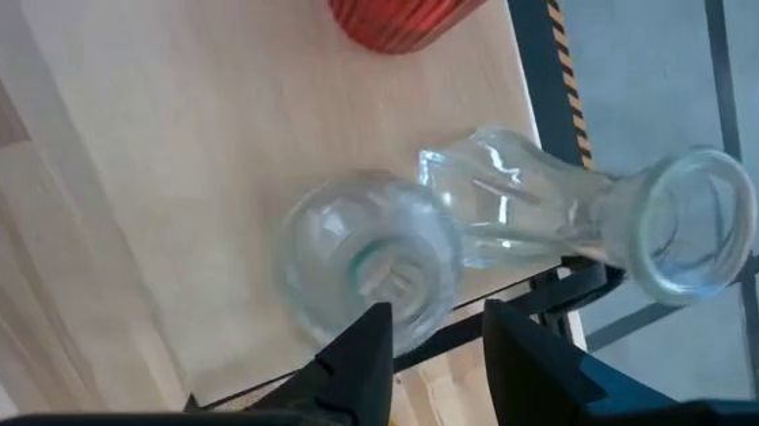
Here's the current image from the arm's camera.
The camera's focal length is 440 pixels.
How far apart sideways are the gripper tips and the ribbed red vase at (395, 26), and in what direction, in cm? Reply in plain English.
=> The sideways correction needed to align the end effector with the ribbed red vase at (395, 26) is 1.1cm left.
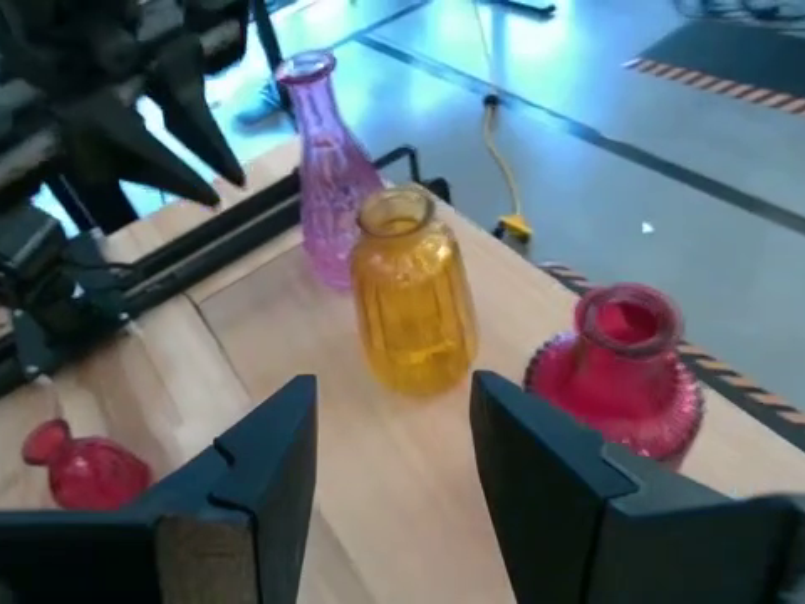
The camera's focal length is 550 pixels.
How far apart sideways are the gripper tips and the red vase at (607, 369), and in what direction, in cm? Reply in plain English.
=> The sideways correction needed to align the end effector with the red vase at (607, 369) is 7.1cm right.
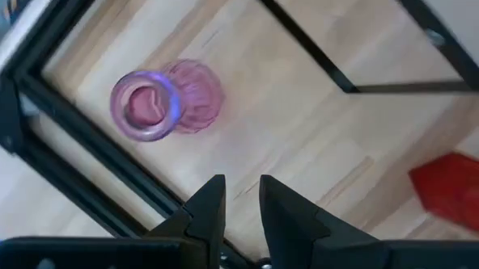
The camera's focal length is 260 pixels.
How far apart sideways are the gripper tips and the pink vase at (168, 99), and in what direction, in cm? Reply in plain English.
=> The sideways correction needed to align the end effector with the pink vase at (168, 99) is 3.5cm left.
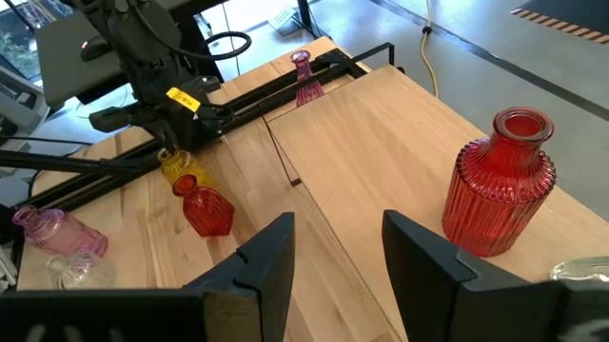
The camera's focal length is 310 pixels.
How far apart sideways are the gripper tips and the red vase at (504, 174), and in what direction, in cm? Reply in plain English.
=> The sideways correction needed to align the end effector with the red vase at (504, 174) is 11.2cm right.
